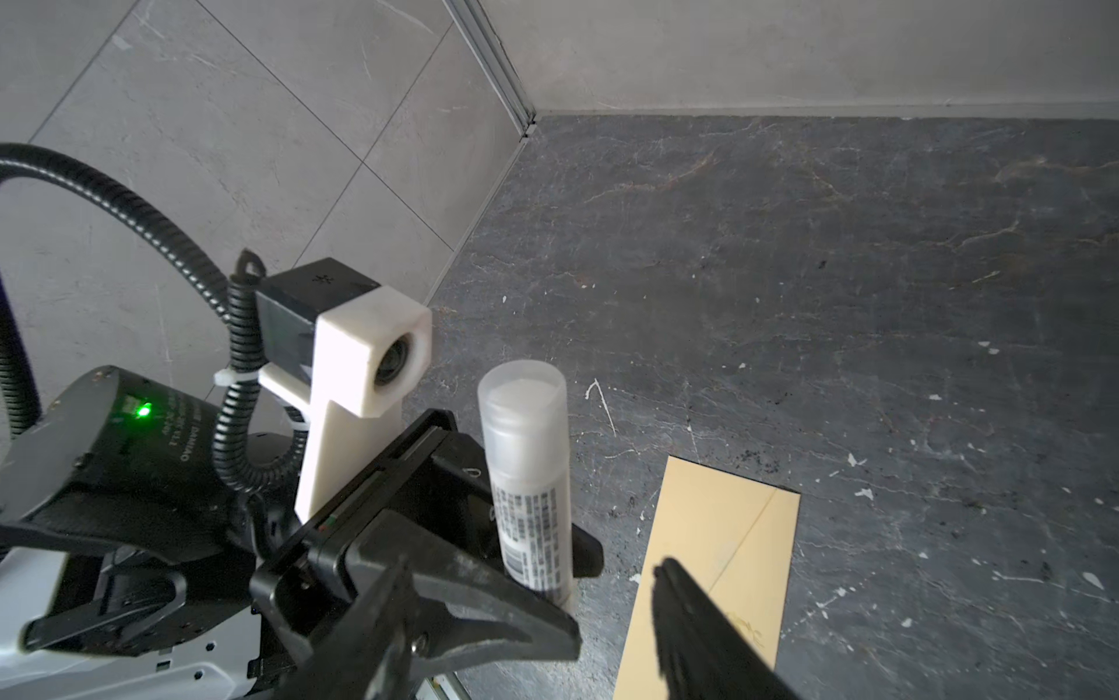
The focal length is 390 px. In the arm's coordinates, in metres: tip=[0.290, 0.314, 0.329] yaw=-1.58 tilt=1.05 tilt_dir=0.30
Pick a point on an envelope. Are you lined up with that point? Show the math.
Envelope: pixel (724, 523)
Where the gripper would land if it went straight down: (703, 579)
Error right in the image ≈ 0.026 m
Error up in the image ≈ 0.040 m
Image right, in the arm's axes = (cos(yaw), sin(yaw)) = (cos(-1.58), sin(-1.58)) = (-0.009, -1.000)
Image up, in the arm's axes = (-sin(yaw), cos(yaw)) = (1.000, -0.009)
Move = error right × image right + error up × image up = 0.026 × (-0.009, -1.000) + 0.040 × (1.000, -0.009) = (0.040, -0.026) m
New position = tip + move = (0.290, 0.314) + (0.040, -0.026) = (0.330, 0.288) m
Length of the move = √(0.040² + (-0.026)²) = 0.048 m
Lined up (within 0.02 m)? 0.048 ≥ 0.02, so no
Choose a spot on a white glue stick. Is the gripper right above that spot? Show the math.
White glue stick: pixel (522, 389)
Where the gripper would land if it went straight down: (703, 579)
Error right in the image ≈ 0.002 m
Error up in the image ≈ 0.042 m
Image right, in the arm's axes = (cos(yaw), sin(yaw)) = (cos(-1.58), sin(-1.58)) = (-0.009, -1.000)
Image up, in the arm's axes = (-sin(yaw), cos(yaw)) = (1.000, -0.009)
Move = error right × image right + error up × image up = 0.002 × (-0.009, -1.000) + 0.042 × (1.000, -0.009) = (0.042, -0.002) m
New position = tip + move = (0.290, 0.314) + (0.042, -0.002) = (0.332, 0.312) m
Length of the move = √(0.042² + (-0.002)²) = 0.042 m
Lined up (within 0.02 m)? 0.042 ≥ 0.02, so no
